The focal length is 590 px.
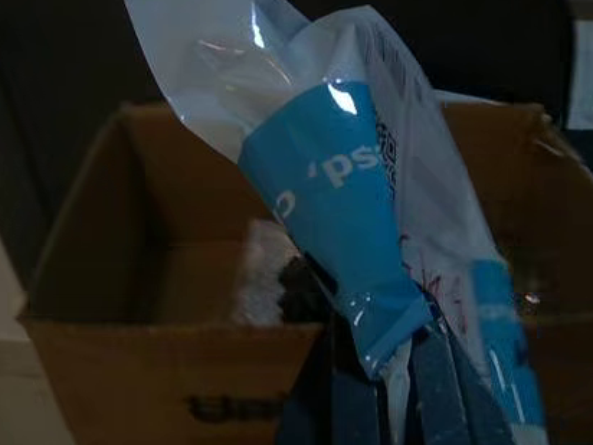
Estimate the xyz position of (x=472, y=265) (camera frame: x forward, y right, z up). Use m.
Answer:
(0.160, 0.049, -0.012)

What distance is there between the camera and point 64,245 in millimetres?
461

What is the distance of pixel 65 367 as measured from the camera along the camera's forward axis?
0.408 metres

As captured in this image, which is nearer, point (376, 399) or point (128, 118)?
point (376, 399)

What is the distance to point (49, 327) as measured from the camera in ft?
1.255

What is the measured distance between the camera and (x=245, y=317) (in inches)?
22.08

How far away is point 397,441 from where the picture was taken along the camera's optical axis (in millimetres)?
75

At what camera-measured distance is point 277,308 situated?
0.555m

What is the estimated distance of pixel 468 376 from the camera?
0.257 feet

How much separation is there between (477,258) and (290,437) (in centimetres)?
10.3

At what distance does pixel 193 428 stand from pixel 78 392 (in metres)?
0.090

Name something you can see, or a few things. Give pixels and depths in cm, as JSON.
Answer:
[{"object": "packet", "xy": [344, 187], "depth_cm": 9.1}]

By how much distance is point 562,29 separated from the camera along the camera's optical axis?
602 millimetres

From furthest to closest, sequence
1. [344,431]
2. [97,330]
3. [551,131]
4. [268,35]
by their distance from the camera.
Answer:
[551,131] → [97,330] → [268,35] → [344,431]

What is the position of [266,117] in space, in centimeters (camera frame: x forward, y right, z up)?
(9.9, -0.5, 1.8)

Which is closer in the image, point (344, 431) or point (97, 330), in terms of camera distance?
point (344, 431)

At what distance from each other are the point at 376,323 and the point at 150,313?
54.8cm

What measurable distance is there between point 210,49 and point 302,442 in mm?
68
